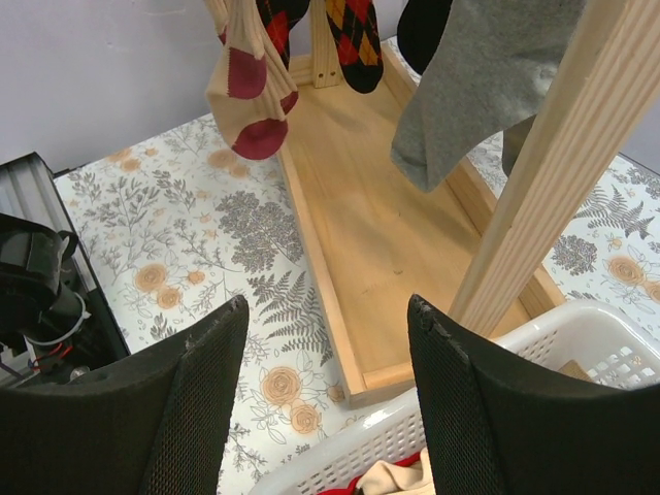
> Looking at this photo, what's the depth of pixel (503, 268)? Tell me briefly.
Roughly 26.6 cm.
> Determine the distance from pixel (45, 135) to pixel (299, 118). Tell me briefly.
39.2 cm
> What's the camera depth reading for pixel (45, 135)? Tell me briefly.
Roughly 61.6 cm from the viewpoint.
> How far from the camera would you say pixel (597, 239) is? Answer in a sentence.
It's 51.1 cm away.
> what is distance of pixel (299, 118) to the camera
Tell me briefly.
66.2 cm.
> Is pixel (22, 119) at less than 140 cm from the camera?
Yes.
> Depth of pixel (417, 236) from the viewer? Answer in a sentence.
The depth is 51.2 cm.
